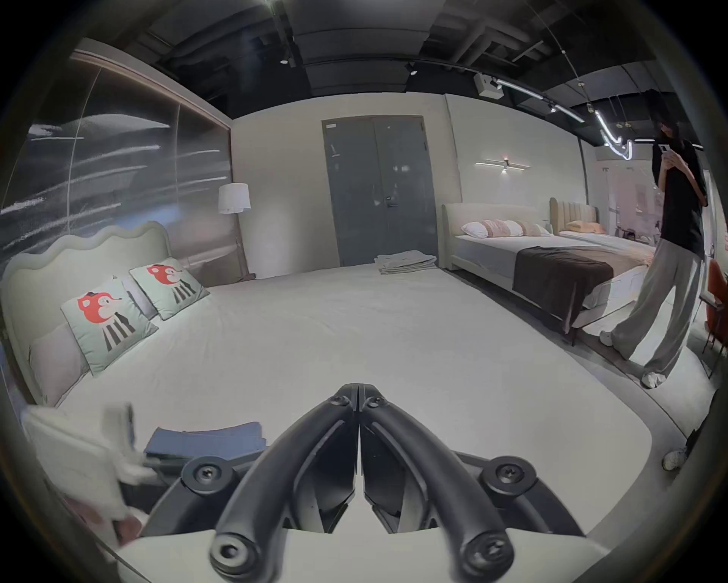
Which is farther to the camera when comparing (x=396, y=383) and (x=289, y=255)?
(x=289, y=255)

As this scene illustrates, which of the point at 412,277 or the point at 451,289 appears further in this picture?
the point at 412,277

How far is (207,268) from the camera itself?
190.9 centimetres

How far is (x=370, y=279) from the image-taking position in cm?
103.5

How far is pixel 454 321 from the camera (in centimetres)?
55.3

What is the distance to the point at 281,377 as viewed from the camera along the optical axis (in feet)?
1.341

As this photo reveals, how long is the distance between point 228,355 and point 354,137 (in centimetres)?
301.4

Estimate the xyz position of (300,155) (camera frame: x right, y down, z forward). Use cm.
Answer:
(-87.1, -186.9, 247.5)

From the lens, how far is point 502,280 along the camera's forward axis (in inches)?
67.31

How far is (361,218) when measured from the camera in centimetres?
281.0

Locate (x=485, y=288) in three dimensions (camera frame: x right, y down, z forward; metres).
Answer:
(1.319, -0.049, 2.107)

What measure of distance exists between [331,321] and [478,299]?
489mm

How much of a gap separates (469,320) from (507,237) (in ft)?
8.126

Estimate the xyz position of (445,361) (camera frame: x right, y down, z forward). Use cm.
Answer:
(16.6, 14.0, 40.7)

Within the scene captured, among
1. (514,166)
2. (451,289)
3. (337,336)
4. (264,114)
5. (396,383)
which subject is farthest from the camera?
(514,166)

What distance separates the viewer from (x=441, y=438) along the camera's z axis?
24.1 centimetres

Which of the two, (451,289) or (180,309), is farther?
(180,309)

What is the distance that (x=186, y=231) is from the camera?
1.587m

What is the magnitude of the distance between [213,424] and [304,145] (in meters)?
3.163

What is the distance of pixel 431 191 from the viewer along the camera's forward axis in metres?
2.733

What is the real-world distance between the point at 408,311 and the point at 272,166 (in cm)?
292.9

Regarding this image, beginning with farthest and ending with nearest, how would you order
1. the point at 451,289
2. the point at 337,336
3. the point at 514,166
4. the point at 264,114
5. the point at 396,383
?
the point at 514,166 > the point at 264,114 > the point at 451,289 > the point at 337,336 > the point at 396,383

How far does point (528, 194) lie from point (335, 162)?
126.07 inches
